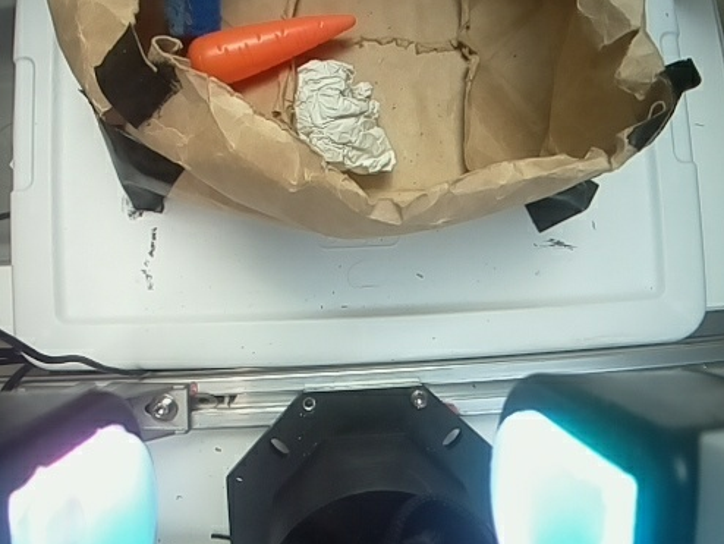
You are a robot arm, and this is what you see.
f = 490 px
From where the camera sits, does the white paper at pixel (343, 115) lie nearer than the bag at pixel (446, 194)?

no

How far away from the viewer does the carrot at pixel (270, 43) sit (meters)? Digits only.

0.252

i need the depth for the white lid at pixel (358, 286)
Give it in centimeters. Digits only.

27.8

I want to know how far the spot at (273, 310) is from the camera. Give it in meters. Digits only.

0.274

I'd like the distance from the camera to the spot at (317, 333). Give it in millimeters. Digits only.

275

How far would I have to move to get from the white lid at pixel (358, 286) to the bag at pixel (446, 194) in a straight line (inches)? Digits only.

5.2

